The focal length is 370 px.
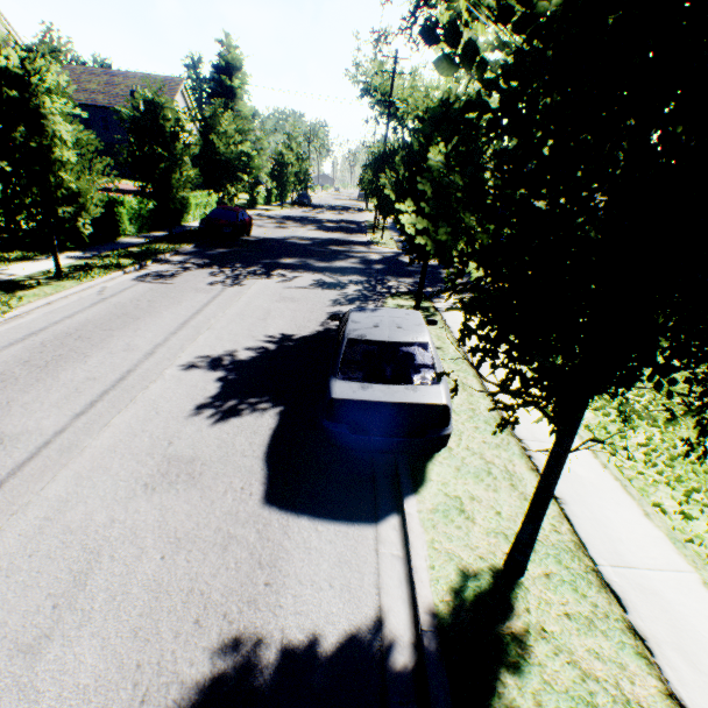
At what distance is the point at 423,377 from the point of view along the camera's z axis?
5327mm

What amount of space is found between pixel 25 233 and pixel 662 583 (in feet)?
70.4

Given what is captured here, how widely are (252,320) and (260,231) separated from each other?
696 inches

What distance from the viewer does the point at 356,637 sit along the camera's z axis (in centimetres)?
343

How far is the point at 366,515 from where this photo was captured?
4.68 metres

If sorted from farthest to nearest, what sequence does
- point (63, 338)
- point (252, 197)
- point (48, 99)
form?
1. point (252, 197)
2. point (48, 99)
3. point (63, 338)

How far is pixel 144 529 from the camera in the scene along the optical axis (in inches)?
163

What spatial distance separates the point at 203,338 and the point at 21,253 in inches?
392

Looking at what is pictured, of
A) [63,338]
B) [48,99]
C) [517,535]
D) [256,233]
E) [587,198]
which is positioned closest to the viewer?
[587,198]

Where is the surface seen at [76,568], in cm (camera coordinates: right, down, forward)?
(-273, 210, 368)

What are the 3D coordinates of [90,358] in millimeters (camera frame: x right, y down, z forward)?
(-5260, 65, 7393)

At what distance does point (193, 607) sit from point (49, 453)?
3165mm

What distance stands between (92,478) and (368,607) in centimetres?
370

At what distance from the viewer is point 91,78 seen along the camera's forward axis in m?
42.0

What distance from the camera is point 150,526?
4.18 meters

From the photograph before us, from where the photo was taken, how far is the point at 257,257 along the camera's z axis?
692 inches

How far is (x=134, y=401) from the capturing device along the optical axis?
6.26 metres

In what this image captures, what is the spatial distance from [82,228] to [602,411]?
14.2 metres

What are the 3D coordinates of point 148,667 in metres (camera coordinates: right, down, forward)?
(-1.66, 2.52, 3.05)

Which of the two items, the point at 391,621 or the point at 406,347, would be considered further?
the point at 406,347

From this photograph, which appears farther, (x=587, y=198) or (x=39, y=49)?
(x=39, y=49)

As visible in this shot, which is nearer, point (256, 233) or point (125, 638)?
point (125, 638)

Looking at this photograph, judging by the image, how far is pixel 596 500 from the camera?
5219 millimetres
